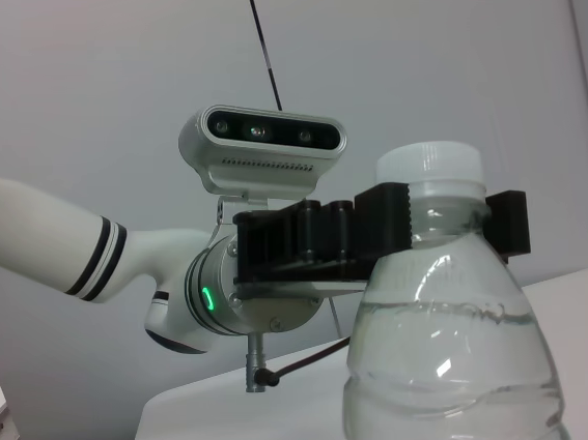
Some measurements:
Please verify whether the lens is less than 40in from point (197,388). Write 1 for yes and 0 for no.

1

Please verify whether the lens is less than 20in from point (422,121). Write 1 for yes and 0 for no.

0

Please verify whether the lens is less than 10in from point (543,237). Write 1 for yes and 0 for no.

0

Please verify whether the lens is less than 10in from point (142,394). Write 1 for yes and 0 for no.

0

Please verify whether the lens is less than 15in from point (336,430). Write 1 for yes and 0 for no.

0

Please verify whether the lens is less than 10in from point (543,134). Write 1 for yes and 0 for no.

0

